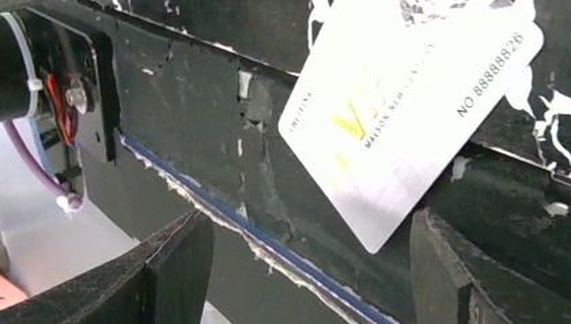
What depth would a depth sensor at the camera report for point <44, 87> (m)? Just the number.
0.353
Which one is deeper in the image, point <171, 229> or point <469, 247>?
point <171, 229>
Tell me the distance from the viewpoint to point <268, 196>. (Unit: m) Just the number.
0.217
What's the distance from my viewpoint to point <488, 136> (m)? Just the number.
0.132
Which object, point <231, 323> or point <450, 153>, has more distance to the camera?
point <231, 323>
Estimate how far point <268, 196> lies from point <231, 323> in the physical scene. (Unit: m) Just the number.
0.077
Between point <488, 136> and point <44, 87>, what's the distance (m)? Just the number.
0.290
